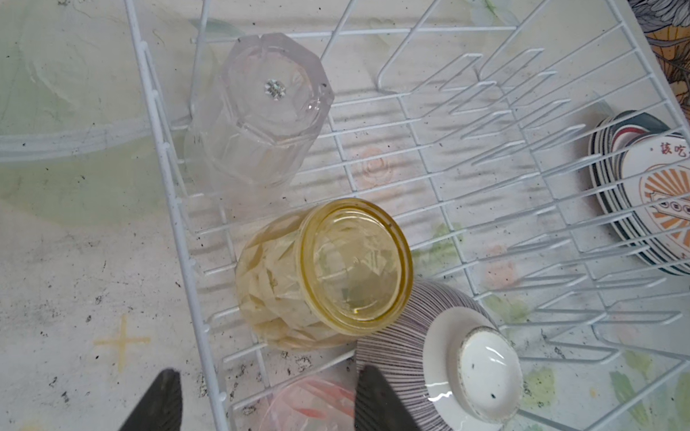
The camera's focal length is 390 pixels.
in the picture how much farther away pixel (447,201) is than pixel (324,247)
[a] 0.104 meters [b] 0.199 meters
b

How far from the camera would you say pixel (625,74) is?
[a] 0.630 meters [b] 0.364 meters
a

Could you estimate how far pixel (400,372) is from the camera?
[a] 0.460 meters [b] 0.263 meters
b

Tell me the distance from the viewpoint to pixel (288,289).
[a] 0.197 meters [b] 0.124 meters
a

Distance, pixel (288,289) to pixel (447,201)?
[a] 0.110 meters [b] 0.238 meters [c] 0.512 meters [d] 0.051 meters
b

